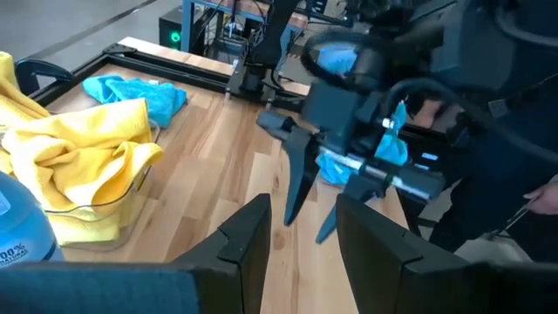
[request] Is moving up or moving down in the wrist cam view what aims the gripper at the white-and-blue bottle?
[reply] down
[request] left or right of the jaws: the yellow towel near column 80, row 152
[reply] left
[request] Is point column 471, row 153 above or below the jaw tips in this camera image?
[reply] above
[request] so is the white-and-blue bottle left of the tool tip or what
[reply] yes
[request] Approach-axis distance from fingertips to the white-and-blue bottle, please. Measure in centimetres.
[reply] 6.9
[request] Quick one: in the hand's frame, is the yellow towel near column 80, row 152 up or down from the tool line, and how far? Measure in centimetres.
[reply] 5.1 down
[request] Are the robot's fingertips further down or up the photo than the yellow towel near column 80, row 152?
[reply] down
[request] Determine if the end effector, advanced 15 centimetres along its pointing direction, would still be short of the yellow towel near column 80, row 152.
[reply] yes
